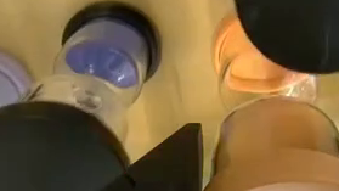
[INFO] the surface at (x=322, y=116) range from camera (millimetres): 93
[INFO] camera-to-surface at (x=85, y=72) distance (millimetres): 160
[INFO] depth reading for the surface at (x=322, y=83) (millimetres): 206
